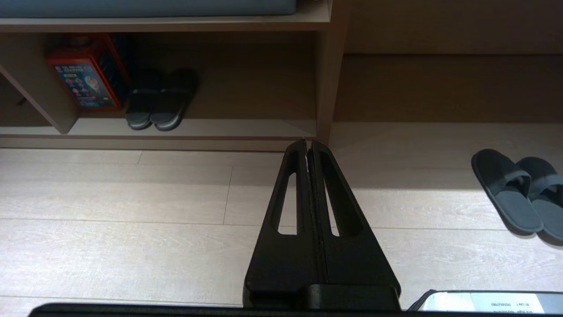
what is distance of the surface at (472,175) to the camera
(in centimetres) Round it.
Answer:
85 cm.
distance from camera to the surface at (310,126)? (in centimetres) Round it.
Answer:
The depth is 88 cm.
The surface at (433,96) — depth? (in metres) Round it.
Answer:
Depth: 1.05 m.
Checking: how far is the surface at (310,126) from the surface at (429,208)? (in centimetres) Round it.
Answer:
Around 41 cm, point to point.
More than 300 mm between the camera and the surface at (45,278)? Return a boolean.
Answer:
True
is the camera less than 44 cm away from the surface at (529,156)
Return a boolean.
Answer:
False
